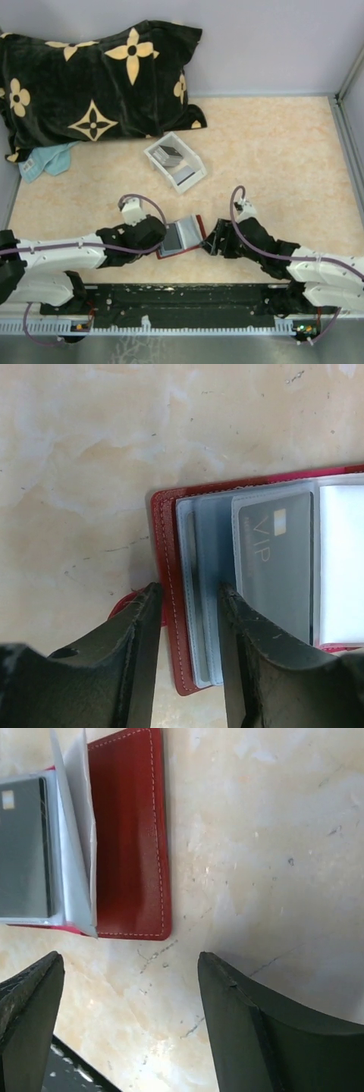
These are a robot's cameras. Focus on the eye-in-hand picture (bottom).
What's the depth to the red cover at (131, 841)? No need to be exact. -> 7 inches
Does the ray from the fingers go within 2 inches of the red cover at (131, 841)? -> yes
